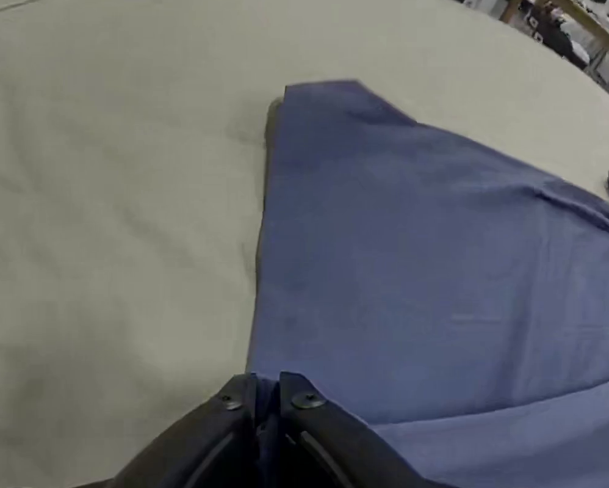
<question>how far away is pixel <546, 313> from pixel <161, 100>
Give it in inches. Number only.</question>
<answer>11.7</answer>
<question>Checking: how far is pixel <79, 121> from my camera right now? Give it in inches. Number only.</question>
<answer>6.6</answer>
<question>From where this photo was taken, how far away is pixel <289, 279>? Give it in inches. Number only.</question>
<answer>6.5</answer>
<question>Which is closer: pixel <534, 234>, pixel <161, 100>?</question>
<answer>pixel <161, 100></answer>
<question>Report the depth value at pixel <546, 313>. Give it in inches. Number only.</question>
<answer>8.1</answer>
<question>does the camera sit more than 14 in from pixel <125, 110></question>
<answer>No.</answer>
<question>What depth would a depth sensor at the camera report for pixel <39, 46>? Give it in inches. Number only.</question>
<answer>7.4</answer>
